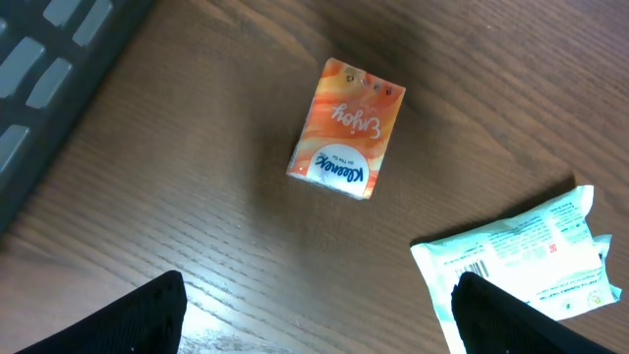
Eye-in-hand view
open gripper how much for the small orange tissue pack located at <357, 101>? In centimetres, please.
5 cm
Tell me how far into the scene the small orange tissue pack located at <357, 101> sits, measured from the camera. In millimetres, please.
193 mm
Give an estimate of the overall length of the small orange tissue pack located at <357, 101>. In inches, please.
3 in
